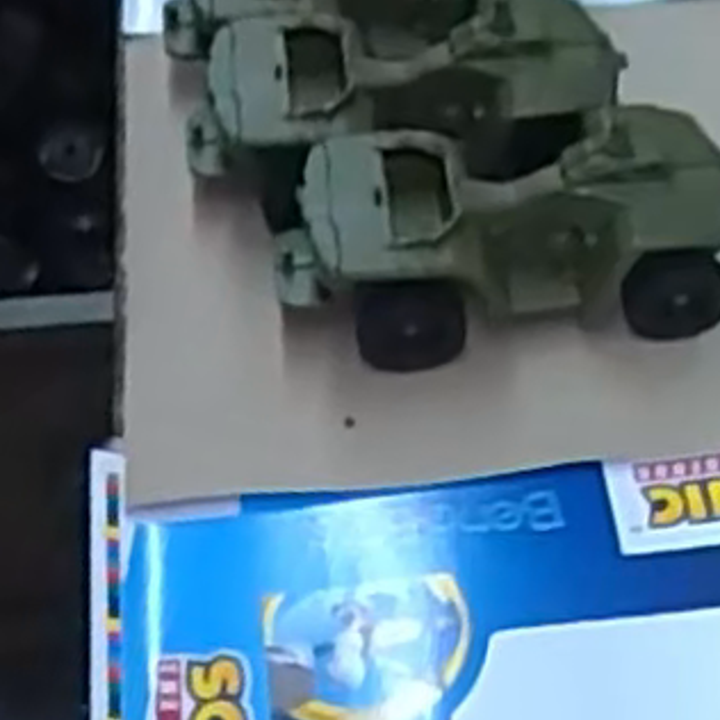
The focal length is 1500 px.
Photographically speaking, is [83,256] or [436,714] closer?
[436,714]

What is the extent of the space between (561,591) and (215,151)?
248 millimetres

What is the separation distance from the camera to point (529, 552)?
58.2cm

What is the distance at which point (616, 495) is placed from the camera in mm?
589

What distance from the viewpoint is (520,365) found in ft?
2.110

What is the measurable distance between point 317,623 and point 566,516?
0.106 m

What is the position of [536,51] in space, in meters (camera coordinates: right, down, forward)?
(0.076, -0.132, 0.645)

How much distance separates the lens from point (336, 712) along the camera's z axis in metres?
0.543

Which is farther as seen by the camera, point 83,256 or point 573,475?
point 83,256

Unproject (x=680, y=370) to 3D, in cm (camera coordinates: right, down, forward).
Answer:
(13.6, 0.4, 63.4)

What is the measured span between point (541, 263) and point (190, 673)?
0.219 metres

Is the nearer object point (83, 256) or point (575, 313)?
point (575, 313)

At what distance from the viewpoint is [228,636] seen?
565 millimetres

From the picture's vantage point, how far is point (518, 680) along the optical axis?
1.797 ft

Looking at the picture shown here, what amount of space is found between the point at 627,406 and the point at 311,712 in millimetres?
200

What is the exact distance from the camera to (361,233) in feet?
1.963

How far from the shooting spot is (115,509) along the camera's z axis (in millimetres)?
595

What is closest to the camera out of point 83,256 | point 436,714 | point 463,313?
point 436,714

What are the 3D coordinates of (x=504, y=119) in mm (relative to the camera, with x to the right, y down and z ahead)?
(62, -103, 646)

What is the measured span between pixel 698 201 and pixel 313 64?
0.597ft

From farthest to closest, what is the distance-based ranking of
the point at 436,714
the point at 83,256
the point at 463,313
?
the point at 83,256 → the point at 463,313 → the point at 436,714

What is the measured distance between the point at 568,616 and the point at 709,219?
0.553 feet

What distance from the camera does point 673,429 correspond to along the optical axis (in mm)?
647
